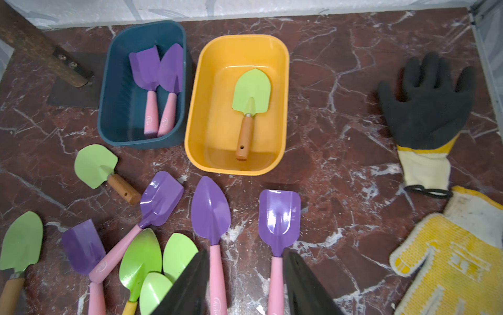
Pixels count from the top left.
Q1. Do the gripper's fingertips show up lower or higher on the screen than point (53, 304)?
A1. Higher

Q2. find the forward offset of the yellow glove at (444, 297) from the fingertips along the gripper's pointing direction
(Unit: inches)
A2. 3.4 in

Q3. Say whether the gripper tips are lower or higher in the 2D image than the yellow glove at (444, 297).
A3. Higher

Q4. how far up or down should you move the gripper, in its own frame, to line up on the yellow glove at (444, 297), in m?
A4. 0.194 m down

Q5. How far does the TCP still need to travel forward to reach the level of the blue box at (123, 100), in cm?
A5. 32.6 cm

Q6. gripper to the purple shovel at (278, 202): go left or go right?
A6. Right

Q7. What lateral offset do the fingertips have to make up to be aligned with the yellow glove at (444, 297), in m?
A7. 0.288 m to the right

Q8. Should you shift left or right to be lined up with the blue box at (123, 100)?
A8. Left

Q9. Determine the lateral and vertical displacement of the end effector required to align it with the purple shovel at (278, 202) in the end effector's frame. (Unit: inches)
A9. 2.1 in to the right / 4.3 in down

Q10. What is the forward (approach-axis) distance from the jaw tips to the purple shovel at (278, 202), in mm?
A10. 176 mm

